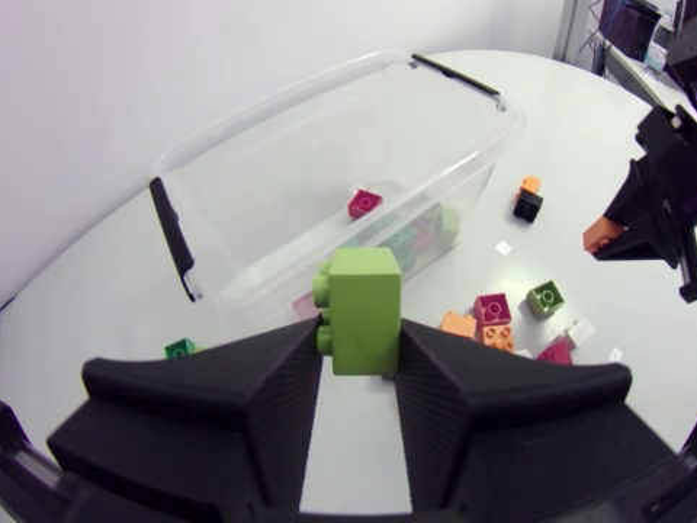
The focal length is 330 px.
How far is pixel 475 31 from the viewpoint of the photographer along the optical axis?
2.329 ft

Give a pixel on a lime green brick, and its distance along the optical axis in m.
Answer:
(359, 304), 0.093 m

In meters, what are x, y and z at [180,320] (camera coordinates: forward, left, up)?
(0.359, 0.203, -0.074)

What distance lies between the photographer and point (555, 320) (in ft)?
1.008

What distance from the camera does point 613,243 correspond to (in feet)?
0.683

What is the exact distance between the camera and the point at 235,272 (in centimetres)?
31.7

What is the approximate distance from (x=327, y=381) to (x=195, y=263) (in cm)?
18.7

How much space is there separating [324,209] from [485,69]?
543 millimetres

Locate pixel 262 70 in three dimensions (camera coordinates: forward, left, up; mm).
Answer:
(500, 157, 336)

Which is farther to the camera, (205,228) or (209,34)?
(209,34)

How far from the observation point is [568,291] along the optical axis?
1.057 ft

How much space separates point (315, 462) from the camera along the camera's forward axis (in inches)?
10.47

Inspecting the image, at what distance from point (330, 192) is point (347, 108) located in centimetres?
10.5

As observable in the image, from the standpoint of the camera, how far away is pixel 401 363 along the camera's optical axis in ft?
0.307

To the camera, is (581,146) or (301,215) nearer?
(301,215)

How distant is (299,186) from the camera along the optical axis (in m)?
0.357

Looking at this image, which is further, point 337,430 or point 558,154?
point 558,154

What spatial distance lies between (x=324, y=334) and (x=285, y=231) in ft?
0.982
